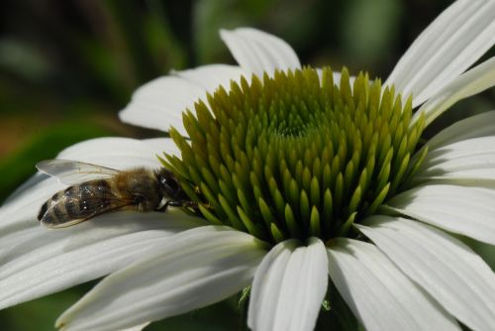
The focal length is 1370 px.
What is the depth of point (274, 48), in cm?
14.9
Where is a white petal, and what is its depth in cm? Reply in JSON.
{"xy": [175, 96], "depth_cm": 14.6}
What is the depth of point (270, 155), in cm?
12.2
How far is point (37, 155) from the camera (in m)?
0.164
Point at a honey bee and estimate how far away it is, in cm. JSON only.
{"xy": [107, 191], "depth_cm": 12.2}
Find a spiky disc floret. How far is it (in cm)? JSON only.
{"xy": [295, 153], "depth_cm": 12.1}
